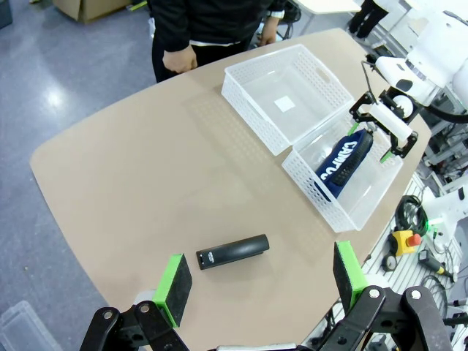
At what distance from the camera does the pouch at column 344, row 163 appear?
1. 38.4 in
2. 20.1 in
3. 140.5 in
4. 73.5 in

2. 20.1 in

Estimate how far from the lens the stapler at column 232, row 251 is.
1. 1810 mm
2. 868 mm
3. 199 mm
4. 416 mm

4. 416 mm

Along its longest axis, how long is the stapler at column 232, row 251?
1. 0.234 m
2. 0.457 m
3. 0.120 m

3. 0.120 m

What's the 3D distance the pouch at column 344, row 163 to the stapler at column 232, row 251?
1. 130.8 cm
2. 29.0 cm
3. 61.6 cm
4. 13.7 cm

2. 29.0 cm

